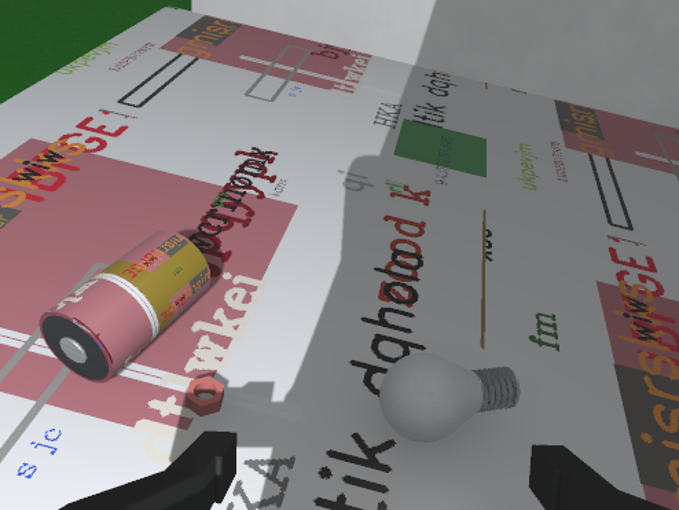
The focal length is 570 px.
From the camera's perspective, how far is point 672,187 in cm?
43.3

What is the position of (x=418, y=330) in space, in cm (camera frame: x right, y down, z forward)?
(3.7, 3.6, 26.5)

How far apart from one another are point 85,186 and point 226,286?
0.109 metres

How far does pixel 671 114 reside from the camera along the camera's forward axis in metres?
0.610

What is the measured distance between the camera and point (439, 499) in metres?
0.197

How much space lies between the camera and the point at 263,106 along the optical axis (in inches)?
16.78

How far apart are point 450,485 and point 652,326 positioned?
0.162 metres

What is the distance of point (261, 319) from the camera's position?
254mm

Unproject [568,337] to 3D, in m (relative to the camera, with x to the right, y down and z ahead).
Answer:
(0.114, 0.041, 0.278)

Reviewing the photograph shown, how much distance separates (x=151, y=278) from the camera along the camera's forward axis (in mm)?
219

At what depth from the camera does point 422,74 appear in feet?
1.746

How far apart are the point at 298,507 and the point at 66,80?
350 millimetres

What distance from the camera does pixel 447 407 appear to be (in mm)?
196
